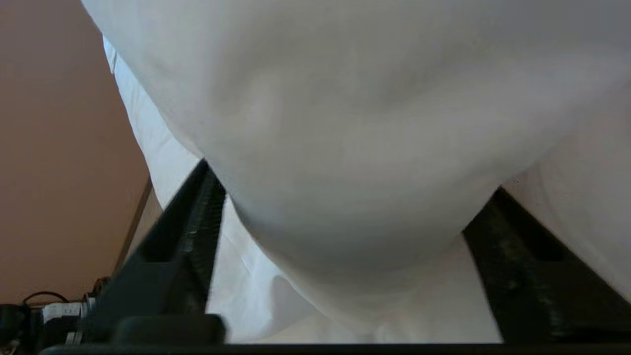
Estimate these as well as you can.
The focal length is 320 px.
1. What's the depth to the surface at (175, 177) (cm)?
33.2
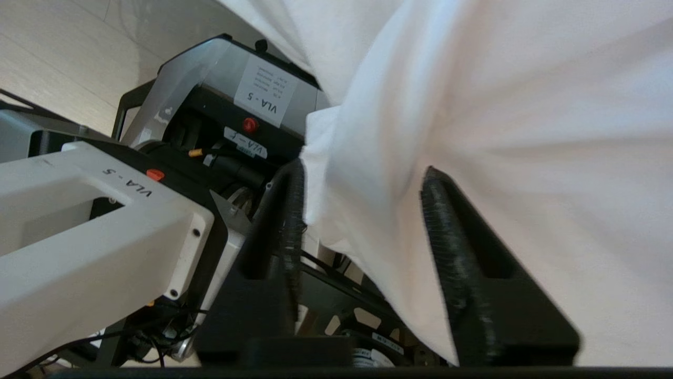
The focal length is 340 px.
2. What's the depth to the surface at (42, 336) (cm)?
26.1
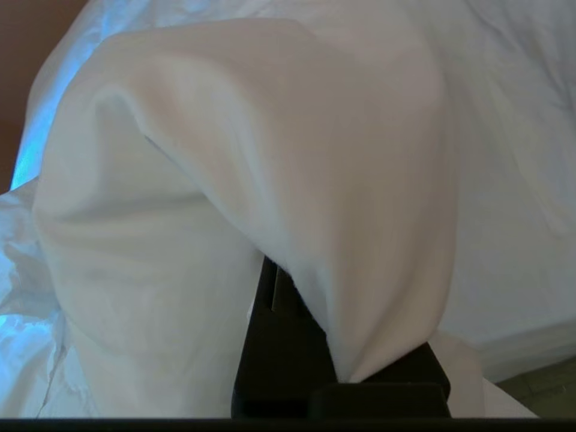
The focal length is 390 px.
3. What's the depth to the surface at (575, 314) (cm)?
37.1
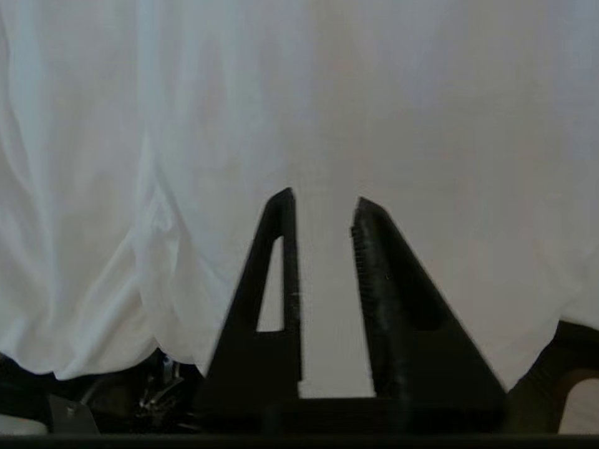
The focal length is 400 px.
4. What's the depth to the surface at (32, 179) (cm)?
23.4
